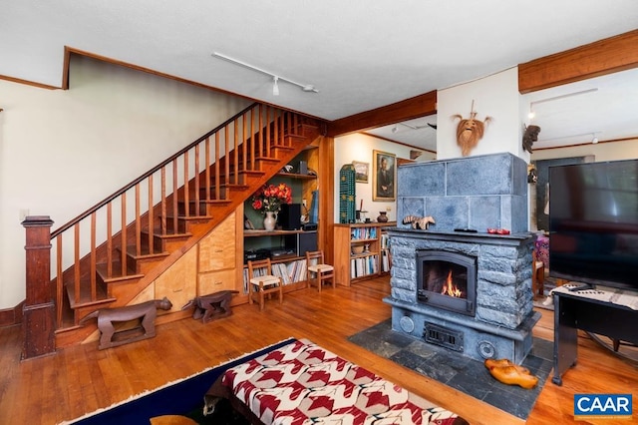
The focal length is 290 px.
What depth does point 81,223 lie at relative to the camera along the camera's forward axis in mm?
3326

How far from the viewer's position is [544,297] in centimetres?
397

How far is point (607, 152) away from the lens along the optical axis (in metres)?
5.67

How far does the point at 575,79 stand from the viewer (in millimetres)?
2434

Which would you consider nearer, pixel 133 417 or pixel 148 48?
pixel 133 417

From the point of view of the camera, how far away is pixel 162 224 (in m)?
3.25

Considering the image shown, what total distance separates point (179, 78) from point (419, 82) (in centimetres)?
252

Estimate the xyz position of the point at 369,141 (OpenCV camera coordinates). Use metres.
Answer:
(0.95, -1.34, 5.42)

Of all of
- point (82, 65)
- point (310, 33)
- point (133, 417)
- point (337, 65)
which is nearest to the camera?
point (133, 417)

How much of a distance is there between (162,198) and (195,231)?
519 mm

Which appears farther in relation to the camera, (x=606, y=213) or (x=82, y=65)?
(x=82, y=65)

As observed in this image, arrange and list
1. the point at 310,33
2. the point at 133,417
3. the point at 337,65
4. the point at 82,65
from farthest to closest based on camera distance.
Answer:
1. the point at 82,65
2. the point at 337,65
3. the point at 310,33
4. the point at 133,417

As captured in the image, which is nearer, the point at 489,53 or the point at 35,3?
the point at 35,3

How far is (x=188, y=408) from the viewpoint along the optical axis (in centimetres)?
184

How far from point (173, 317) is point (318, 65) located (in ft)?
10.0

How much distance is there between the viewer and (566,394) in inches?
77.2

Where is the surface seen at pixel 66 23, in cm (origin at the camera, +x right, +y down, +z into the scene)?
(-183, -137, 209)

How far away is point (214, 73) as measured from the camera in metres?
2.88

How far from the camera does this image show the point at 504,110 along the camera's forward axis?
107 inches

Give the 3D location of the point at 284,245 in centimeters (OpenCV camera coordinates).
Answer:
(-56, 54, 466)

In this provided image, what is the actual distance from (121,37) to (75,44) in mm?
461

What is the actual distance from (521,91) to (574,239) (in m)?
1.43

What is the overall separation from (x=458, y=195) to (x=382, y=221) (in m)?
2.64
